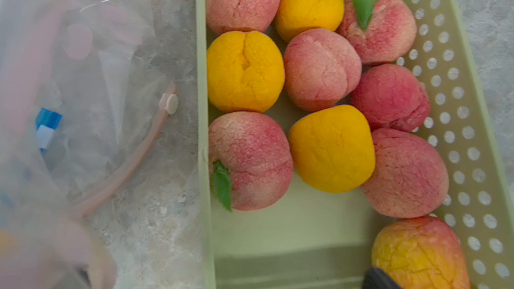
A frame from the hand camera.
What's the horizontal offset of the green basket at [285, 255] from the tool tip in this view? From here, 4.5 cm right.
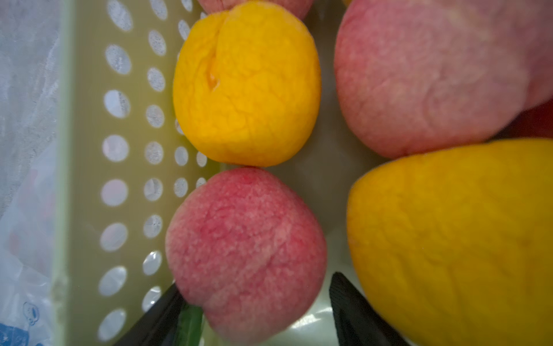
What's the horizontal offset of the peach at [246, 244] from the tool tip in this view? From here, 0.7 cm left.
